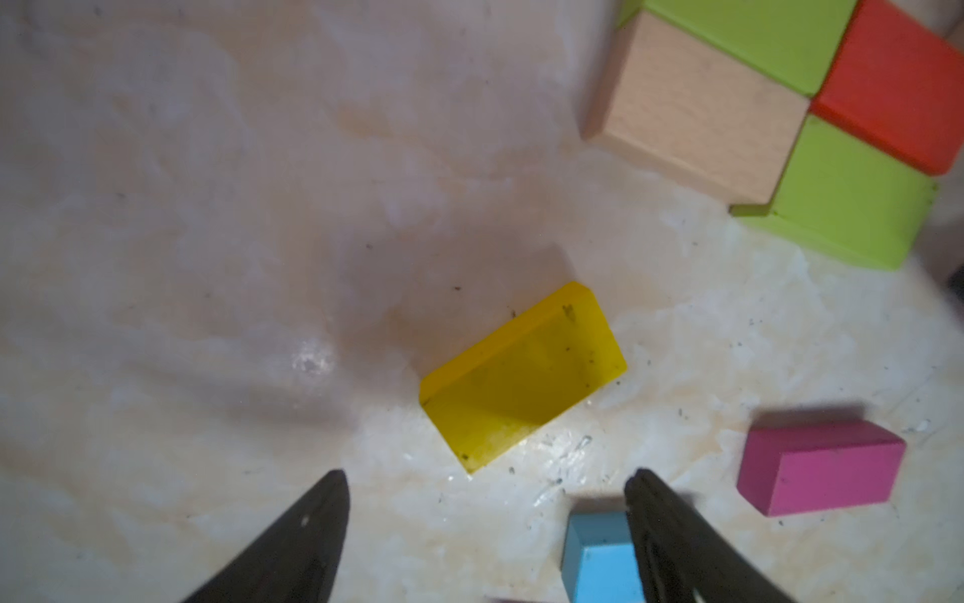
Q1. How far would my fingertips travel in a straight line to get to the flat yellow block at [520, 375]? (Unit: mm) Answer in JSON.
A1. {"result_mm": 31}

